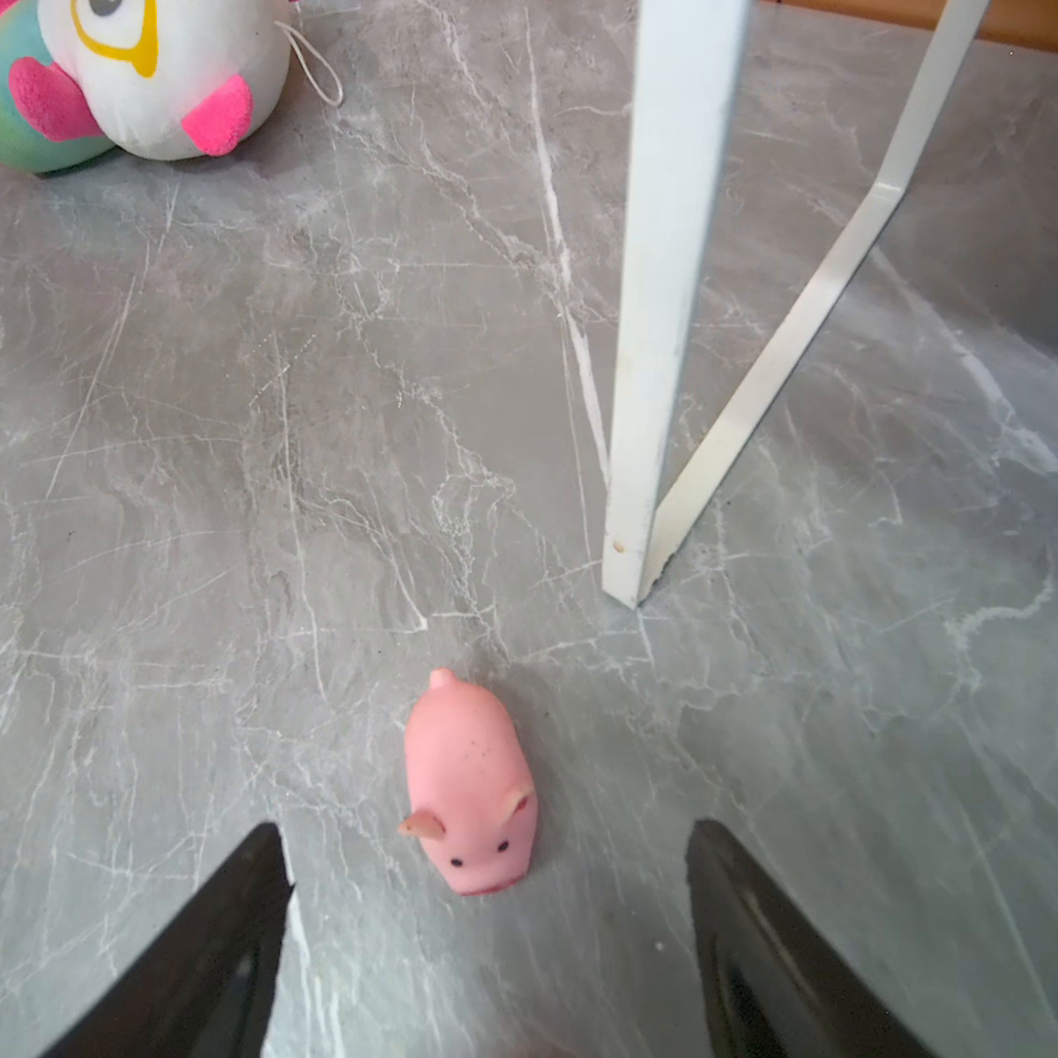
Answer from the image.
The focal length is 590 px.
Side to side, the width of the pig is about 1.2 inches.
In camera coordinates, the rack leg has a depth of 3.9 inches.
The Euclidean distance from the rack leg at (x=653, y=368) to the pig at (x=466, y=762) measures 3.8 inches.
